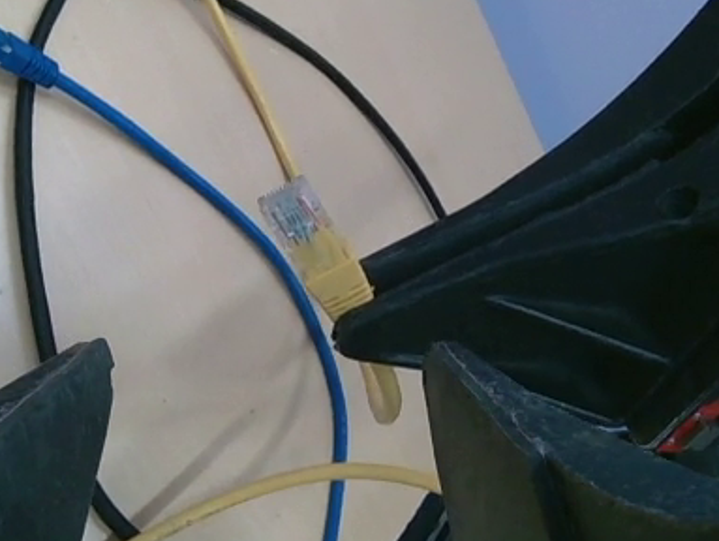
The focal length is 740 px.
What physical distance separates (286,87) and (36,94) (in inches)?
6.24

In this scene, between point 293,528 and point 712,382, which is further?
point 293,528

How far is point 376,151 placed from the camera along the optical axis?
462 mm

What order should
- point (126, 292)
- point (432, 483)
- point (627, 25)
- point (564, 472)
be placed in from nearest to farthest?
point (564, 472), point (126, 292), point (432, 483), point (627, 25)

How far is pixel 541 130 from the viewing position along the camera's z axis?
716mm

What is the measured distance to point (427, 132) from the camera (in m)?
0.521

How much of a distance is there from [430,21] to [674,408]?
0.454 metres

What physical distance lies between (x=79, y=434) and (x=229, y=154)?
24.7 cm

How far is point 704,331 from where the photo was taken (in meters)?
0.175

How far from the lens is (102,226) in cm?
28.5

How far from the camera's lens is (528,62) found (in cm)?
69.7

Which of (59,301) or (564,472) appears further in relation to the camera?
(59,301)

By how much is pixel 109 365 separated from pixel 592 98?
2.041 feet

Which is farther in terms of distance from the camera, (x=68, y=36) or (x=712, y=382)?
(x=68, y=36)

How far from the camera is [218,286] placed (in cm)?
32.6

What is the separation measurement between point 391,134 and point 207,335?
0.211 metres

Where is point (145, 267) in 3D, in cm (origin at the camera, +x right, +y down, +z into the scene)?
(-8.9, -0.1, 29.7)

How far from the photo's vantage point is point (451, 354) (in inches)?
5.29

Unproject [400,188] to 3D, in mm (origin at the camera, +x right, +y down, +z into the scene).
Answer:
(25, -52, 472)

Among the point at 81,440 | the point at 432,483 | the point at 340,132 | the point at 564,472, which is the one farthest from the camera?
the point at 340,132

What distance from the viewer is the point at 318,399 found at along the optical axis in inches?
14.14

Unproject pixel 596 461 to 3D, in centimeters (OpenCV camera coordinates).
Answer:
(2.7, 2.2, 8.6)

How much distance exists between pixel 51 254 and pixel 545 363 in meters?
0.179
